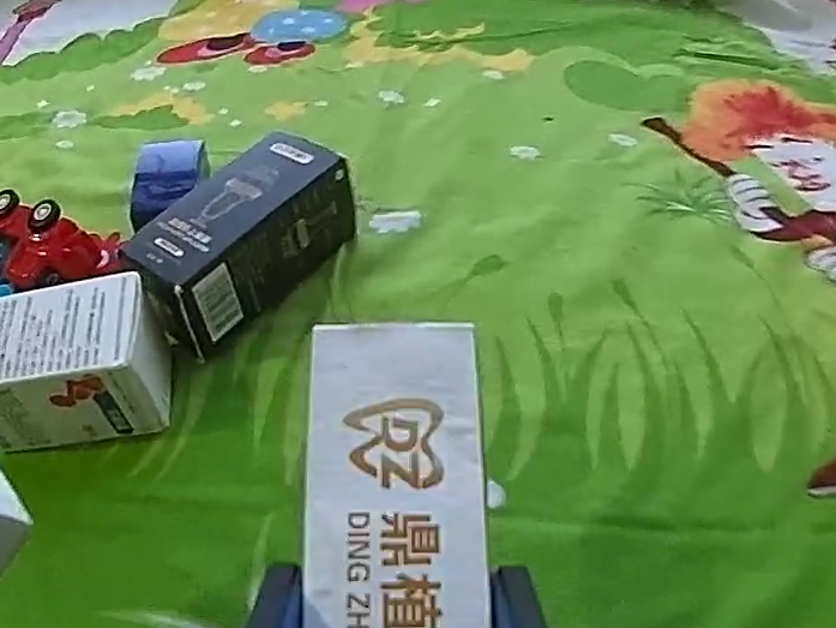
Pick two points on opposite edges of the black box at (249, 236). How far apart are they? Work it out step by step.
Physical size ≈ 5.2 cm
Edges: (205, 180), (291, 289)
Size in pixels = √((291 - 205)² + (289 - 180)²) = 139 px
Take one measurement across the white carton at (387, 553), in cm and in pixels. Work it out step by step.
Physical size ≈ 2.9 cm
Edges: (305, 553), (486, 553)
Size in pixels = 486 - 305 = 181 px
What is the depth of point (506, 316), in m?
0.27
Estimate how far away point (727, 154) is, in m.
0.32
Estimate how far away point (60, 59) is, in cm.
40.3
